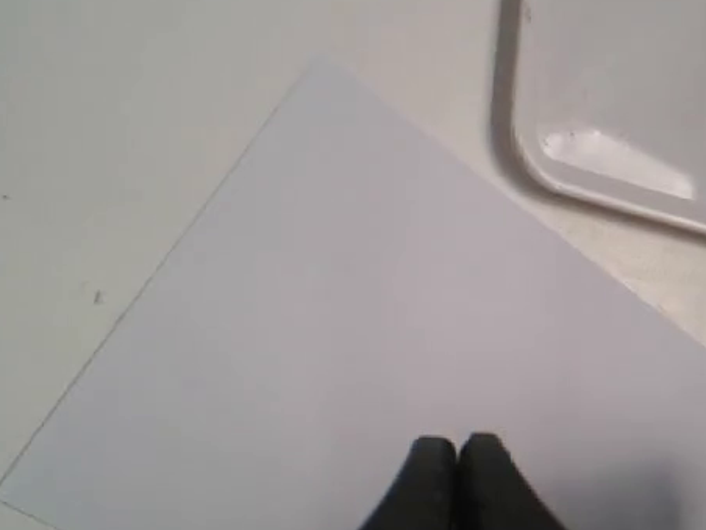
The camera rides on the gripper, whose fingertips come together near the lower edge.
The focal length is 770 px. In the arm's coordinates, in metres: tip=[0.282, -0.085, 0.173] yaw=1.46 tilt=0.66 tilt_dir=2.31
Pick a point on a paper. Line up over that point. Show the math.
Paper: at (356, 304)
Where the gripper would land: (224, 454)
Offset right in the picture ~ 0.053 m
Offset up in the picture ~ 0.060 m
Picture right, in the arm's axes = (cos(yaw), sin(yaw)) = (cos(1.46), sin(1.46)) = (0.111, 0.994)
Picture up, in the arm's axes = (-sin(yaw), cos(yaw)) = (-0.994, 0.111)
Move = offset right * picture right + offset up * picture up = 0.053 * (0.111, 0.994) + 0.060 * (-0.994, 0.111) = (-0.054, 0.059) m
Goal = tip + move = (0.282, -0.085) + (-0.054, 0.059) = (0.228, -0.026) m
Distance to move = sqrt((-0.054)**2 + 0.059**2) = 0.080 m
Lined up already (within 0.02 m)? 0.080 >= 0.02, so no
